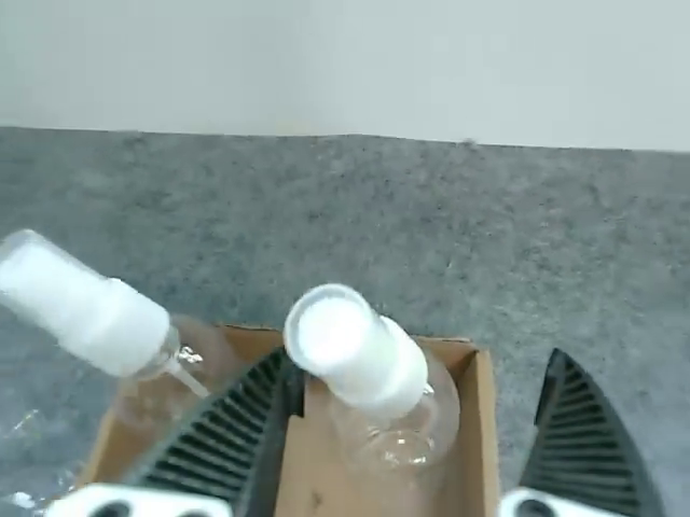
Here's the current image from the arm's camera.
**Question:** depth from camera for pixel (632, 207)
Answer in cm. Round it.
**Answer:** Looks like 28 cm.

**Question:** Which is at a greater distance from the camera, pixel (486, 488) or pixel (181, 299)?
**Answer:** That would be pixel (181, 299).

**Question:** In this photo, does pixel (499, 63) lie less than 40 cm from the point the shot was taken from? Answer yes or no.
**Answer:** yes

